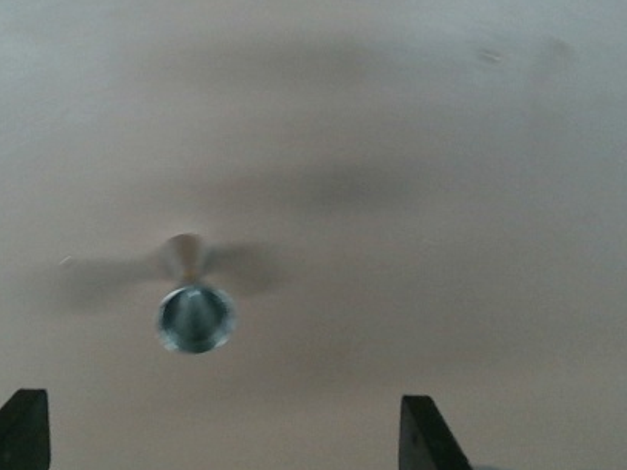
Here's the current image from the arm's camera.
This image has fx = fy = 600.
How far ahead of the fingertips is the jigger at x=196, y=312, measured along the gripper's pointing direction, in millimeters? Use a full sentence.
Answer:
The approach depth from the fingertips to the jigger at x=196, y=312 is about 222 mm.
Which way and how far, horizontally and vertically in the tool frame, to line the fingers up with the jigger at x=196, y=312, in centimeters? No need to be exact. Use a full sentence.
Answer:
The in-plane displacement from the gripper axis to the jigger at x=196, y=312 amounts to 3 cm left and 3 cm down.
